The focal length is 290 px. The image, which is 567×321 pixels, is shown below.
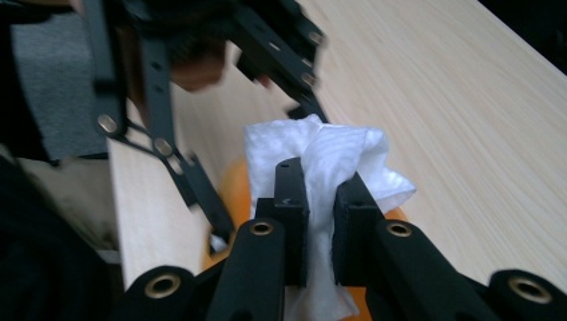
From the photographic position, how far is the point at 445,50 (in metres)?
0.41

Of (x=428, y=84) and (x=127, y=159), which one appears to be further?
(x=428, y=84)

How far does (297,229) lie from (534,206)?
327mm

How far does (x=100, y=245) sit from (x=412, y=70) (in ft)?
1.35

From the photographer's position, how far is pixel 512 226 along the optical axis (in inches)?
10.61

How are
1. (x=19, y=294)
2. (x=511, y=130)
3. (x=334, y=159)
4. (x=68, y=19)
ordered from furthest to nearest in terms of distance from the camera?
1. (x=68, y=19)
2. (x=511, y=130)
3. (x=19, y=294)
4. (x=334, y=159)

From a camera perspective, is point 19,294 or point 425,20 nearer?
point 19,294

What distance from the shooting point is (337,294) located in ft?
0.27

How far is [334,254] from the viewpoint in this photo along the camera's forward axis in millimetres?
81

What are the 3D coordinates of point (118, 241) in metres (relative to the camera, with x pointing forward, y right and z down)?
(0.292, -0.166, 0.082)

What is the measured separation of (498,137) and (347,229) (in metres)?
0.35

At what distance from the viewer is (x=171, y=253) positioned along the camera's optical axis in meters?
0.21

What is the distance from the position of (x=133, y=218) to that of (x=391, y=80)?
31.5 centimetres

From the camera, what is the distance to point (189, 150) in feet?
0.85

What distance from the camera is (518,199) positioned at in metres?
0.29

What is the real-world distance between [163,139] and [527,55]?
547 mm

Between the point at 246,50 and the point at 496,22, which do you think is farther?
the point at 496,22

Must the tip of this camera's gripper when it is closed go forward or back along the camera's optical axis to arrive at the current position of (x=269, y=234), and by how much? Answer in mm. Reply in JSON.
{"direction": "back", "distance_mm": 48}

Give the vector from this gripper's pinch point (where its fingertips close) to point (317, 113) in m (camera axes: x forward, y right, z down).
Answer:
(0.035, 0.009, -0.030)

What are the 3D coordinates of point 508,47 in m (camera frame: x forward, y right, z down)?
(0.442, 0.345, -0.173)

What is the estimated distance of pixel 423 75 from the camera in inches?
14.61

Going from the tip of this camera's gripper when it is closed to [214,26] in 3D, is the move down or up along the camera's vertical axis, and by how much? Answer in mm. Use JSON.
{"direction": "up", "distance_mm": 70}

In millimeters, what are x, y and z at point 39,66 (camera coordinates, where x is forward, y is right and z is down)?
(1131, -955, -369)

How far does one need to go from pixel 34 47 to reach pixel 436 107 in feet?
4.97

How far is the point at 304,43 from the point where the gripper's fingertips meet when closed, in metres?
0.07

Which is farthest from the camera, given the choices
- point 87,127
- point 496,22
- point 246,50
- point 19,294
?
point 87,127

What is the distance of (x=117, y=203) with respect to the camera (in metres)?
0.23
